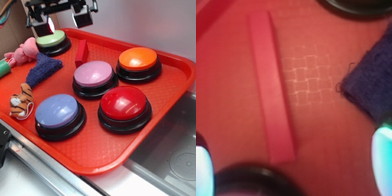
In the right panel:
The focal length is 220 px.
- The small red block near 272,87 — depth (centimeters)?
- I'd estimate 13.0 cm.
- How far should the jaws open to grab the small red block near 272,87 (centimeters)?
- About 1.4 cm across.
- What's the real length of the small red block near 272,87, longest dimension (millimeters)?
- Looks like 91 mm.
